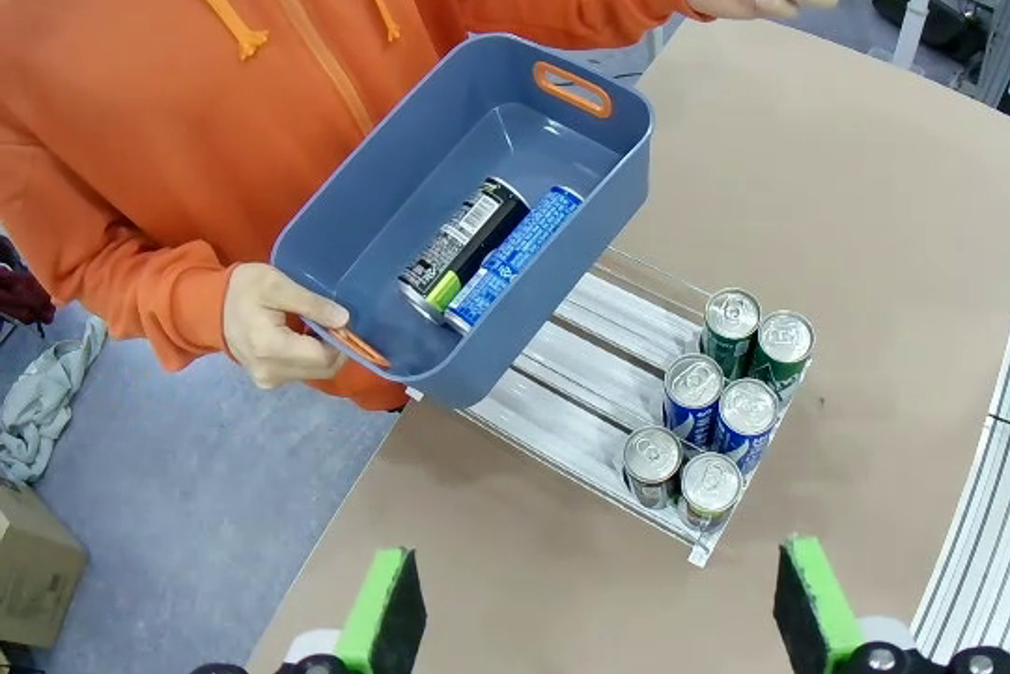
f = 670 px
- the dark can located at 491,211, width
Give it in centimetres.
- 4.0 cm
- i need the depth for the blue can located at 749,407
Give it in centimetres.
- 56.1 cm
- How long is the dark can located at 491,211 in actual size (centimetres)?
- 11.5 cm
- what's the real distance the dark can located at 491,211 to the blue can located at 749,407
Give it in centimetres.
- 26.7 cm
